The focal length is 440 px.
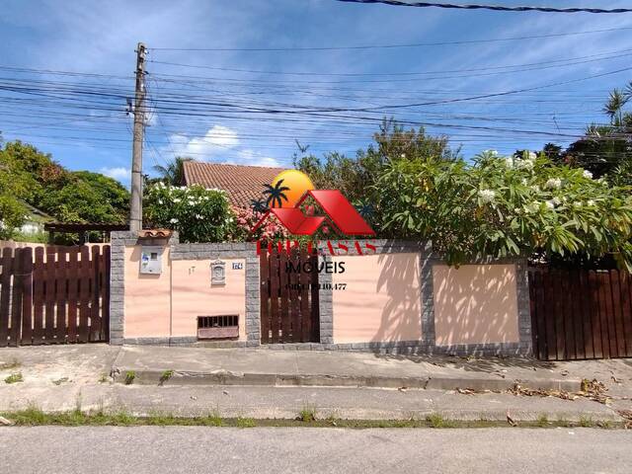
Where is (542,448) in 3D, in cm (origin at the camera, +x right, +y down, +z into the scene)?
(216, 202, 417)

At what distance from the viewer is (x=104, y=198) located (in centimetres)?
2733

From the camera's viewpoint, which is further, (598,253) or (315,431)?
(598,253)

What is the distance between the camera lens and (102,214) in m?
22.2

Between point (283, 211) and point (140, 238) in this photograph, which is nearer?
point (140, 238)

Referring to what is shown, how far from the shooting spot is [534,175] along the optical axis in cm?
670

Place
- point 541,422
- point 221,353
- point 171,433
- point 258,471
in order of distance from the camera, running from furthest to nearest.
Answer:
point 221,353, point 541,422, point 171,433, point 258,471

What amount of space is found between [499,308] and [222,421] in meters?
4.84

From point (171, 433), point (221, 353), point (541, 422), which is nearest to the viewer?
point (171, 433)

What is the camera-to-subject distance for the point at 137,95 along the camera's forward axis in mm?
8914

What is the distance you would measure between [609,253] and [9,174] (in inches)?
555

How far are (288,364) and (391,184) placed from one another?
323cm

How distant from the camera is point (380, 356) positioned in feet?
22.2

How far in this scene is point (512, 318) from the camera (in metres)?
7.19

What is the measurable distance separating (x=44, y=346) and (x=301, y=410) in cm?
415

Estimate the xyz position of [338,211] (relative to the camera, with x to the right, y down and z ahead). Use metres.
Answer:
(0.45, -0.51, 8.83)

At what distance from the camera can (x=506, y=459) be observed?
3867 millimetres

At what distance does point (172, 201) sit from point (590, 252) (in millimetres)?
7110

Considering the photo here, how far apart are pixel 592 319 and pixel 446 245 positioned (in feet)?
9.65

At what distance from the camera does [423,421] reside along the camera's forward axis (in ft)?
15.8

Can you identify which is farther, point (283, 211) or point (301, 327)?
point (283, 211)

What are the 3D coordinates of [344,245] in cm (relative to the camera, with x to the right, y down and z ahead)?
(45, 14, 704)

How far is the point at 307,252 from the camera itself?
714 cm
